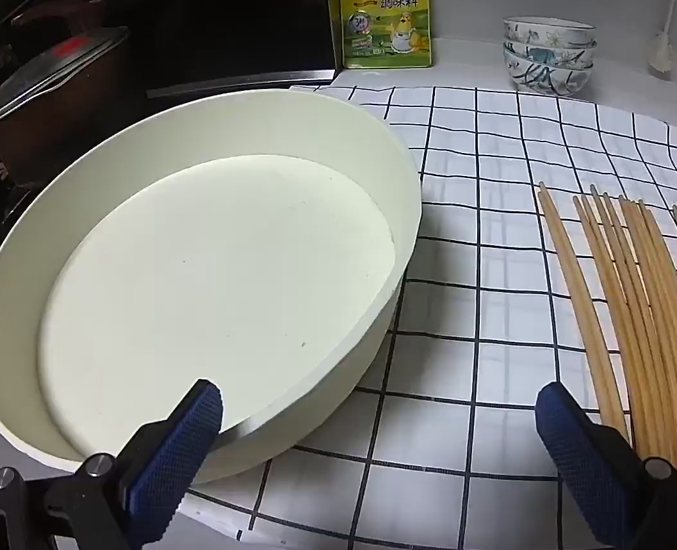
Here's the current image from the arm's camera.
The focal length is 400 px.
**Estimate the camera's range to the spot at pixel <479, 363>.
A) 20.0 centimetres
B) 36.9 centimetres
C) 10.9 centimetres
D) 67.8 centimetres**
A

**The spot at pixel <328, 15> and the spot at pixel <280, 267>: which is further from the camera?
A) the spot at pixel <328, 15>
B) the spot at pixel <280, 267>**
A

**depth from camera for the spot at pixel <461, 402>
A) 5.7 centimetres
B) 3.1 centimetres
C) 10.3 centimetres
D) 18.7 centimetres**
D

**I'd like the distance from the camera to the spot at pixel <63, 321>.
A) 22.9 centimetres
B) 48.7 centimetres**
A

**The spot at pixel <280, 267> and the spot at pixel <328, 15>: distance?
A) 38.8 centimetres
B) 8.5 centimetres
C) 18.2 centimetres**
A

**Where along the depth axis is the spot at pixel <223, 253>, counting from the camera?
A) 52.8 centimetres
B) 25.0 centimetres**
B

